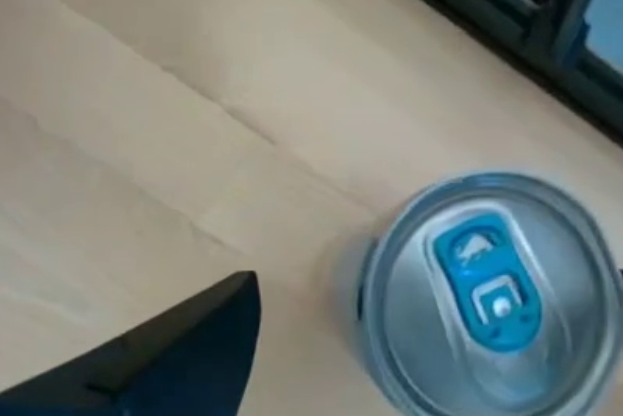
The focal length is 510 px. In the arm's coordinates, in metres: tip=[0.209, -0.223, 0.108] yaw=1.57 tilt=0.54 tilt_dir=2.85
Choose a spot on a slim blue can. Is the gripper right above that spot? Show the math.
Slim blue can: pixel (494, 308)
Where the gripper would land: (436, 299)
Offset right in the image: about 0.008 m
Offset up in the image: about -0.001 m
Image right, in the arm's axes = (cos(yaw), sin(yaw)) = (cos(1.57), sin(1.57)) = (0.001, 1.000)
Image up, in the arm's axes = (-sin(yaw), cos(yaw)) = (-1.000, 0.001)
Move = offset right * image right + offset up * image up = 0.008 * (0.001, 1.000) + (-0.001) * (-1.000, 0.001) = (0.001, 0.008) m
Goal = tip + move = (0.209, -0.223) + (0.001, 0.008) = (0.210, -0.215) m
Distance to move = sqrt(0.001^2 + 0.008^2) = 0.008 m
Lined up (within 0.02 m)? 0.008 < 0.02, so yes
